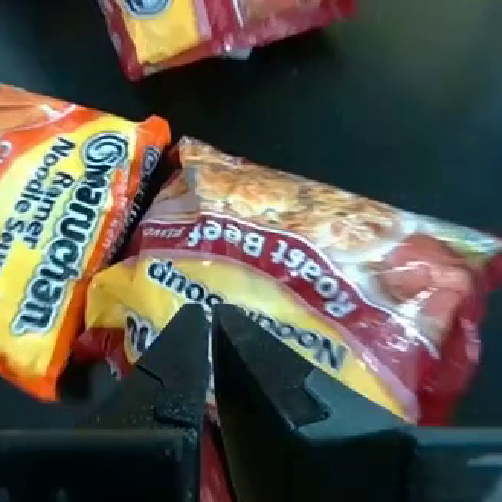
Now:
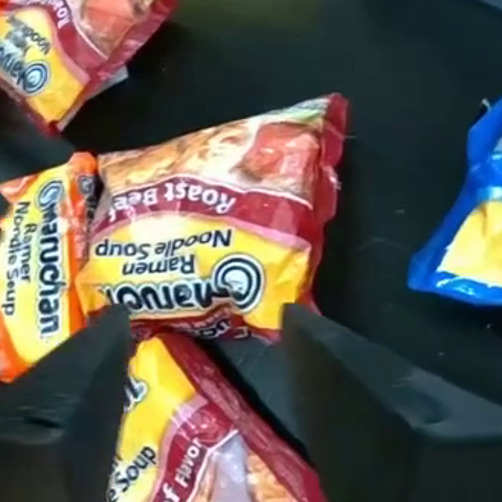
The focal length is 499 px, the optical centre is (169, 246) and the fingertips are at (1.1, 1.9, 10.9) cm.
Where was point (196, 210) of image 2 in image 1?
[302, 294]
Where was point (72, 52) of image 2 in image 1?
out of view
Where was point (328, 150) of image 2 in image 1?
[474, 301]
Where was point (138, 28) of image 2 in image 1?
[294, 14]
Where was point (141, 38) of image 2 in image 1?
[288, 27]
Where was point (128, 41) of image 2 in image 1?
[275, 22]
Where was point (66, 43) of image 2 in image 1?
out of view
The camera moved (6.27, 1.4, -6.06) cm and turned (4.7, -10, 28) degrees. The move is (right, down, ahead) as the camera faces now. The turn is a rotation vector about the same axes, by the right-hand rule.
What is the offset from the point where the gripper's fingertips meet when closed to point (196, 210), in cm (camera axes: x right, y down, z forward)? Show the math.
In image 1: (302, 294)
Lens distortion: small
Without the rotation = (302, 294) rotated by (-4.7, 10, -28) degrees = (417, 243)
Shift in x = 417 − 196 = 221 px
Pixels from centre = 417 − 169 = 248 px
Depth = (focal length × move right − pixels from centre × move ahead) ÷ shift = (499 × 6.27 − 248 × (-6.06)) ÷ 221 = (3128.73 − (-1502.88)) ÷ 221 = 4631.61 ÷ 221 = 21.0 cm
Right of the camera = (x − centre x) × depth ÷ focal length = (196 − 169) × 21.0 ÷ 499 = 1.1 cm
Down from the camera = (y − centre y) × depth ÷ focal length = (210 − 246) × 21.0 ÷ 499 = -1.5 cm
From the fingertips = (right, down, depth) − fingertips = (1.1, -1.5, 21.0) − (1.1, 1.9, 10.9) = (0.0, -3.4, 10.1) cm
Between the fingers? no
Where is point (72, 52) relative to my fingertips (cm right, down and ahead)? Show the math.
In image 1: out of view, so can't triangulate
Depth ≈ 29.6 cm
Right of the camera = (x − centre x) × depth ÷ focal length = (72 − 169) × 29.6 ÷ 499 = -5.8 cm
Down from the camera = (y − centre y) × depth ÷ focal length = (52 − 246) × 29.6 ÷ 499 = -11.5 cm
From the fingertips = (right, down, depth) − fingertips = (-5.8, -11.5, 29.6) − (1.1, 1.9, 10.9) = (-6.9, -13.4, 18.7) cm
Between the fingers? no
